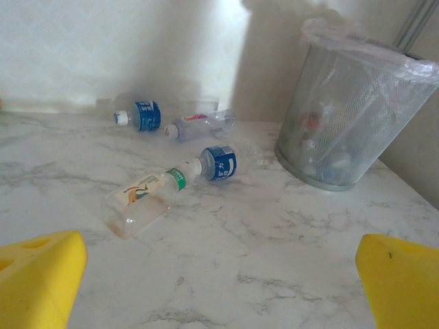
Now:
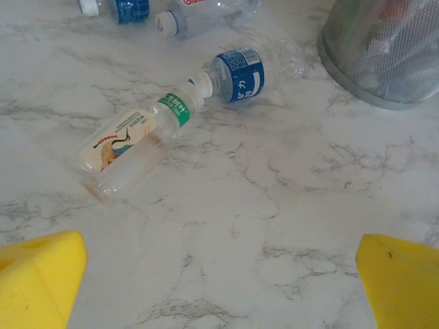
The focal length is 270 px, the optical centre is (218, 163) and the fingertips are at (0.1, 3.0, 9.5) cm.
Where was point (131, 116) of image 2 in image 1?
[148, 177]
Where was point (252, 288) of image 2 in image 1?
[229, 304]
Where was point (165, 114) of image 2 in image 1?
[170, 179]
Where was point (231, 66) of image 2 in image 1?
[214, 154]
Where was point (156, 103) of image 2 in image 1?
[164, 173]
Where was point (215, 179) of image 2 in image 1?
[202, 228]
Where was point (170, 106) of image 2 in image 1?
[173, 175]
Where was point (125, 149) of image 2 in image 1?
[143, 195]
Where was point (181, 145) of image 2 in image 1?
[178, 205]
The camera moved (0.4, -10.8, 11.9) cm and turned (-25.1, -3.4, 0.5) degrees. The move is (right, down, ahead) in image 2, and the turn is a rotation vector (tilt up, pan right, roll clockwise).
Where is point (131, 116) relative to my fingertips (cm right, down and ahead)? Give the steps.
Match in image 1: (148, 177)
Lens distortion: small
With the camera's turn undone = (148, 177) rotated by (25.1, 3.4, -0.5) degrees = (160, 54)
Disparity in y = 54 - 116 = -62 px
Pixels from centre = 54 - 163 = -109 px
Depth = (focal length * move down - pixels from centre * move ahead) / disparity = (270 * (-10.8) - (-109) * 11.9) / (-62) = (-2916 - (-1297.1)) / (-62) = -1618.9 / (-62) = 26.1 cm
Right of the camera = (x - centre x) * depth / focal length = (131 - 218) * 26.1 / 270 = -8.4 cm
Down from the camera = (y - centre y) * depth / focal length = (116 - 163) * 26.1 / 270 = -4.5 cm
From the fingertips = (right, down, depth) - fingertips = (-8.4, -4.5, 26.1) - (0.1, 3.0, 9.5) = (-8.5, -7.5, 16.6) cm
Between the fingers? no
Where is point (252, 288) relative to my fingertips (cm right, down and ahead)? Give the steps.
Match in image 1: (229, 304)
Lens distortion: small
With the camera's turn undone = (229, 304) rotated by (25.1, 3.4, -0.5) degrees = (244, 175)
Disparity in y = 175 - 288 = -113 px
Pixels from centre = 175 - 163 = 12 px
Depth = (focal length * move down - pixels from centre * move ahead) / disparity = (270 * (-10.8) - 12 * 11.9) / (-113) = (-2916 - 142.8) / (-113) = -3058.8 / (-113) = 27.1 cm
Right of the camera ≈ 3.4 cm
Down from the camera ≈ 12.7 cm
From the fingertips = (right, down, depth) - fingertips = (3.4, 12.7, 27.1) - (0.1, 3.0, 9.5) = (3.3, 9.7, 17.6) cm
Between the fingers? no
